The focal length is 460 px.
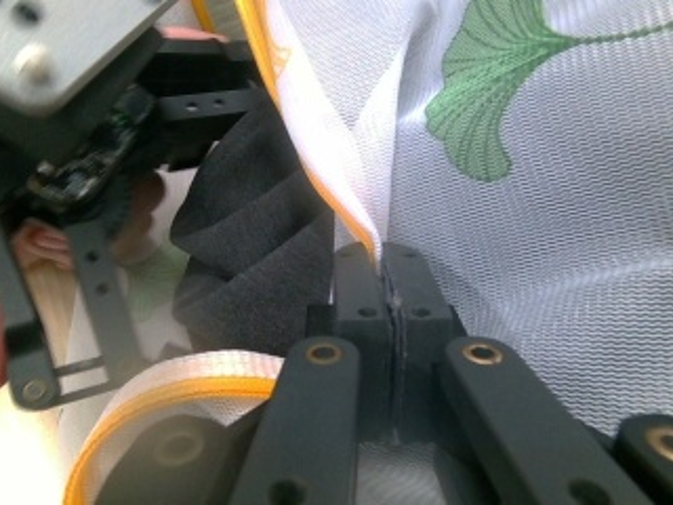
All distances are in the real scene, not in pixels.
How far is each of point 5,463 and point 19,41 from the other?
18.1 centimetres

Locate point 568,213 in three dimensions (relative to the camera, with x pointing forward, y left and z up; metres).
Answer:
(0.123, -0.063, 0.011)

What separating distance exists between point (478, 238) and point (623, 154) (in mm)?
48

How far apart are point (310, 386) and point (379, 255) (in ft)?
0.203

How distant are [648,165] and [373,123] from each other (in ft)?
0.248

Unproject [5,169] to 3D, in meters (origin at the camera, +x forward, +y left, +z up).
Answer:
(0.122, 0.090, 0.022)

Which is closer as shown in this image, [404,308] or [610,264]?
[404,308]

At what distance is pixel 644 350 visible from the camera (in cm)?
9.6

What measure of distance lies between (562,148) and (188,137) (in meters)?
0.126

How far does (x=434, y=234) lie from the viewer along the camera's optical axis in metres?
0.154

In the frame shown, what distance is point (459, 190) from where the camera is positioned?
0.149 meters

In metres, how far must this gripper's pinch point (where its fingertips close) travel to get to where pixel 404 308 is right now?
0.027

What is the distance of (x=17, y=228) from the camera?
134mm

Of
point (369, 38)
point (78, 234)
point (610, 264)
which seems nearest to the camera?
point (610, 264)

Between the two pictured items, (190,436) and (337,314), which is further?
(337,314)

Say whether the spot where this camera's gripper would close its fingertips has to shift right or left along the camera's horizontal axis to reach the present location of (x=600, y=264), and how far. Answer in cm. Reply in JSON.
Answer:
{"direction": "right", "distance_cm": 5.8}

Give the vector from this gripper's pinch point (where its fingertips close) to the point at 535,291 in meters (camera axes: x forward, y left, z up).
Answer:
(0.017, -0.048, -0.005)

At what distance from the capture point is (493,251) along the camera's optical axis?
5.62 inches

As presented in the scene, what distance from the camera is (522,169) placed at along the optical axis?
0.433ft

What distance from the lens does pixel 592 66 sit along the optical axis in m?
0.113

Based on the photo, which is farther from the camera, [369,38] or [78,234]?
[369,38]

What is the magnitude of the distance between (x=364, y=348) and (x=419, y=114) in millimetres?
103

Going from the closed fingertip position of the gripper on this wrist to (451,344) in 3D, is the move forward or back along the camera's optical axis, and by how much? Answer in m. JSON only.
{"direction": "back", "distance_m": 0.037}

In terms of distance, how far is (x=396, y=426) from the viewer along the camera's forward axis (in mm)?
84

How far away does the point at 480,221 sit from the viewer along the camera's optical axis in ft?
0.477

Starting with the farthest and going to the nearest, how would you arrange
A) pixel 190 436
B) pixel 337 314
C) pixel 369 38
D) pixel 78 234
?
pixel 369 38, pixel 78 234, pixel 337 314, pixel 190 436

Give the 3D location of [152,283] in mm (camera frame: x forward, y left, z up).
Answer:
(213, 86, -14)
